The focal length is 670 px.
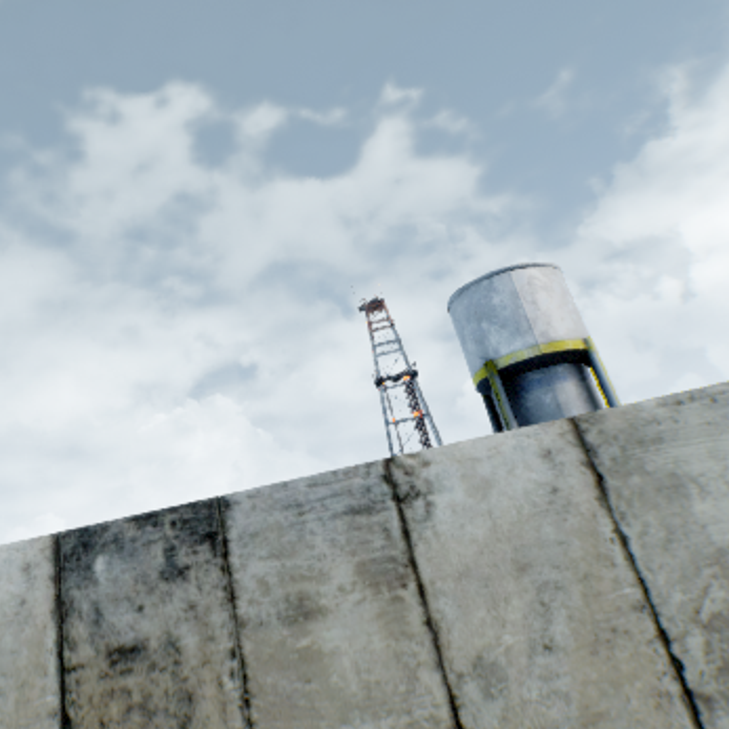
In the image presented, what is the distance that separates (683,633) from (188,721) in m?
2.95

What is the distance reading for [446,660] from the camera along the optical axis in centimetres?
435

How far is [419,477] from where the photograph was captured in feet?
15.4

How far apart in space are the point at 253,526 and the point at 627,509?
2.34 m

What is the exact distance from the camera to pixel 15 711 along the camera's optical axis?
14.5 ft

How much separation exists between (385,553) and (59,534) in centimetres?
234

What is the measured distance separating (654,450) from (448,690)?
192cm

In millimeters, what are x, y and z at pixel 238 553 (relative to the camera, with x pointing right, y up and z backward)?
(-895, -1274, -4621)

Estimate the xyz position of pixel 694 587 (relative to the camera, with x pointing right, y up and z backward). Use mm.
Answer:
(1799, -1241, -4391)

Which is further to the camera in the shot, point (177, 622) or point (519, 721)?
point (177, 622)

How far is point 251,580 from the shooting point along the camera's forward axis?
4560 millimetres

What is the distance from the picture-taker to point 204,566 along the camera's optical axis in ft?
15.1

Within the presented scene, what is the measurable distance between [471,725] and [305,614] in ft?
3.59

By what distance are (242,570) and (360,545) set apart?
80 centimetres

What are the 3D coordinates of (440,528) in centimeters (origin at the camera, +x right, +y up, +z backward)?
(42, -103, -458)

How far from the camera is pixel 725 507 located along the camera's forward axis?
14.8ft

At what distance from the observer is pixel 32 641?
453cm

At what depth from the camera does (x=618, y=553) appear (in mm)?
4469

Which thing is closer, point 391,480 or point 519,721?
point 519,721

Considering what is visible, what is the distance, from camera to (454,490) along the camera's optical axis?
15.3 ft
